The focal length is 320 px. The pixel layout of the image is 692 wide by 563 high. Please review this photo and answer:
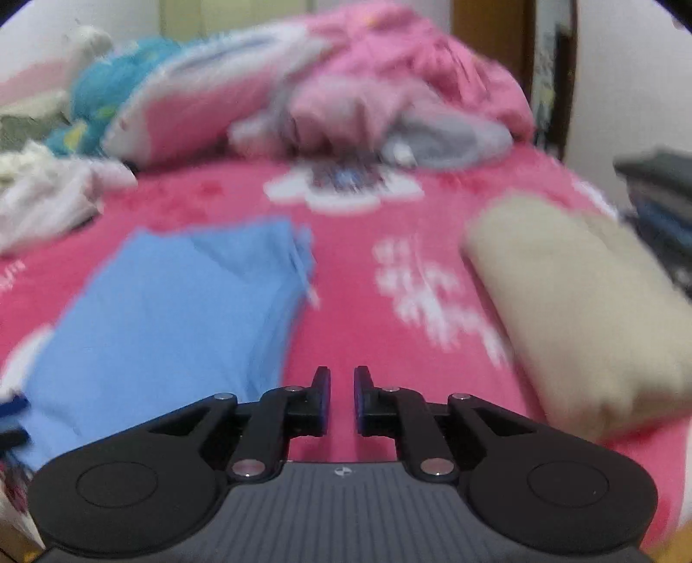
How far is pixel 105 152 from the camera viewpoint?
0.561m

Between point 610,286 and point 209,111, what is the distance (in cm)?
68.8

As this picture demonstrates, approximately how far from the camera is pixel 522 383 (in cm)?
17.9

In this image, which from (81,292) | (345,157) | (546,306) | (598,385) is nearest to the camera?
(598,385)

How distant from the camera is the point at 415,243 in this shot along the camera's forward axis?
321 mm

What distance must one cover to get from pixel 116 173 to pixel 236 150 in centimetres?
26.2

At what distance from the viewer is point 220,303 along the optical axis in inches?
8.63

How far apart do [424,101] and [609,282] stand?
50.5 centimetres

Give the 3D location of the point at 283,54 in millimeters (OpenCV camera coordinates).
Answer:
(-124, -497, 518)

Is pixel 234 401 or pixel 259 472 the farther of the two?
pixel 234 401

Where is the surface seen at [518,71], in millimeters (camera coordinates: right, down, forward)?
(1315, -1705, 1726)

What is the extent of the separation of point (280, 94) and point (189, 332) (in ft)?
1.861

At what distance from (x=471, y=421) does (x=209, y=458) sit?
0.210ft

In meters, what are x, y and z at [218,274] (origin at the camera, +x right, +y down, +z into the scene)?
(-0.101, -0.019, 0.248)

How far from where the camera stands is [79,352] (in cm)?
18.5

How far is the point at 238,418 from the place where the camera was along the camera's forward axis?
0.085m

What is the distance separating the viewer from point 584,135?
4.224 ft

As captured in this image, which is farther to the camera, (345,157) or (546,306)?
(345,157)

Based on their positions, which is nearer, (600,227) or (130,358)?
(130,358)

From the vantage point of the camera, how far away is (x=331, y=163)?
54.0 cm

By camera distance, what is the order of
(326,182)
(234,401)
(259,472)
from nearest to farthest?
(259,472) < (234,401) < (326,182)

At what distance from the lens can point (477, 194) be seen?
1.457 feet

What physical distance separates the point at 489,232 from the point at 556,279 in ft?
0.301
